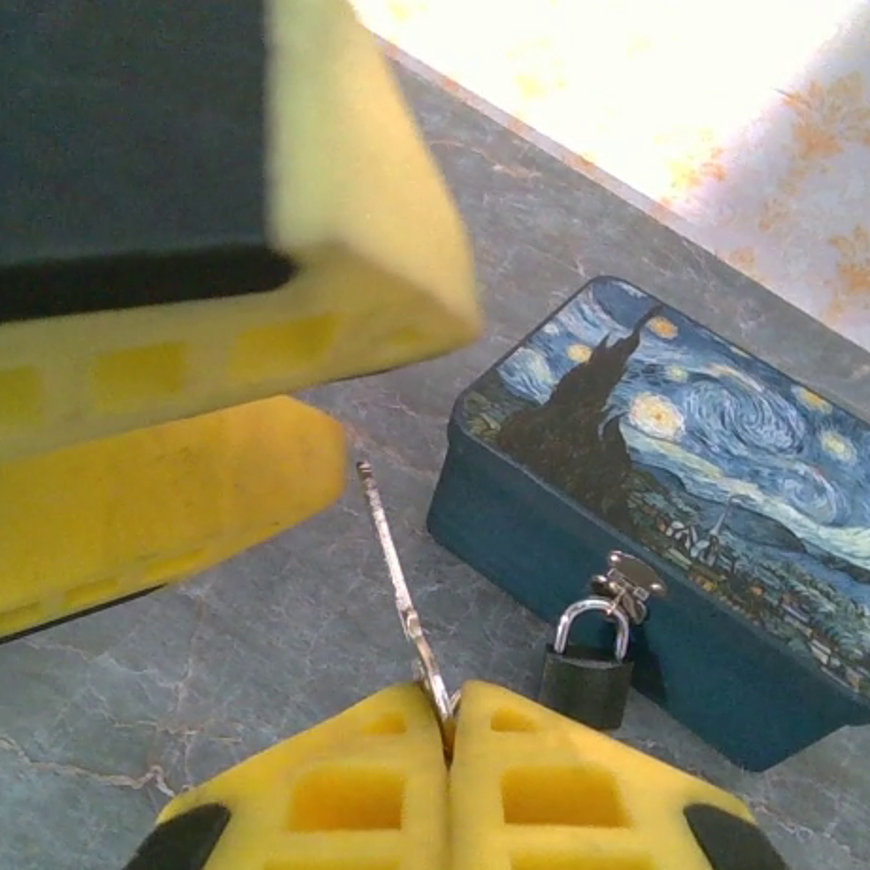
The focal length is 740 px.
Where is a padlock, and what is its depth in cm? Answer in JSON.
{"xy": [585, 680], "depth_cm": 26.3}
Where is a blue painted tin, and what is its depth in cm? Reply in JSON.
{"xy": [627, 433], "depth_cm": 27.3}
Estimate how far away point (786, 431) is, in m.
0.291
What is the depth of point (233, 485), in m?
0.114
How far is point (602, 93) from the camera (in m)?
0.540
